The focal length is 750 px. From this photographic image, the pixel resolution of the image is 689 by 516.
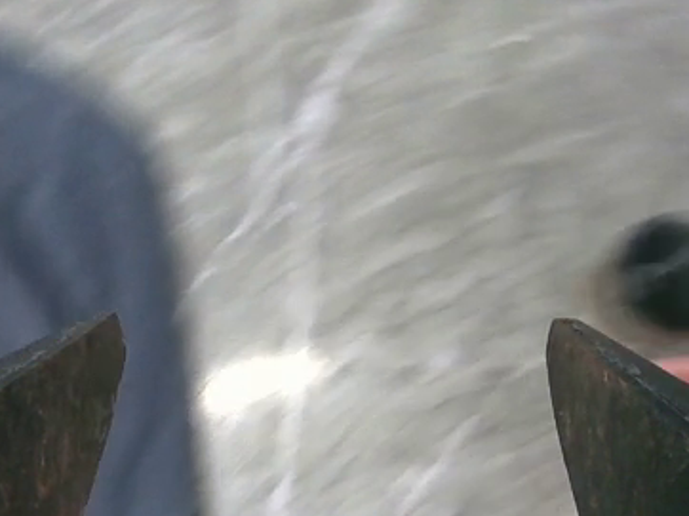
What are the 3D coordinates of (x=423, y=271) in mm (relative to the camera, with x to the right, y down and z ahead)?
(38, 6, 356)

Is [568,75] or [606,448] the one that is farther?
[568,75]

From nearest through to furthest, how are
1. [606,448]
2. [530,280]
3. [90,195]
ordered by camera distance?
[606,448] < [530,280] < [90,195]

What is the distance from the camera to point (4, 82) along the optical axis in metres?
0.400

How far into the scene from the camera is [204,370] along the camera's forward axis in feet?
1.206

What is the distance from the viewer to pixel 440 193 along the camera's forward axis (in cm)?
36.0

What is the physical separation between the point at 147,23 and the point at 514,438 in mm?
286

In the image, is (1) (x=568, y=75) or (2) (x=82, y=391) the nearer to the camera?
(2) (x=82, y=391)

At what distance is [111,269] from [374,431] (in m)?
0.150

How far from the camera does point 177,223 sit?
0.380 metres

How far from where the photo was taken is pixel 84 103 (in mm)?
389

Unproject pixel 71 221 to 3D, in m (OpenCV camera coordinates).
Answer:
(-0.137, -0.018, 0.378)

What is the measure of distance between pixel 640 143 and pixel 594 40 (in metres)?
0.056

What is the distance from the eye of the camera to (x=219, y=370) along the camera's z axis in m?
0.366

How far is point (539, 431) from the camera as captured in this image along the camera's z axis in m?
0.335

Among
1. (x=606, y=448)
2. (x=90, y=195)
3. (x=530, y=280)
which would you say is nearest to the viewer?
(x=606, y=448)

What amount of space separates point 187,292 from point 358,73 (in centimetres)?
14.0

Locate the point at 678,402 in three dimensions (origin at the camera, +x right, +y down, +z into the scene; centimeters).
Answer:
(4.4, 1.9, 9.7)

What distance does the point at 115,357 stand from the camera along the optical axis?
149mm

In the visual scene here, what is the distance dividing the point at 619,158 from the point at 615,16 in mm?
72

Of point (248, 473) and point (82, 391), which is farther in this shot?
point (248, 473)

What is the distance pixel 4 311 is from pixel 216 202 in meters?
0.116

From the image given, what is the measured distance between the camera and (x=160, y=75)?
1.305 feet
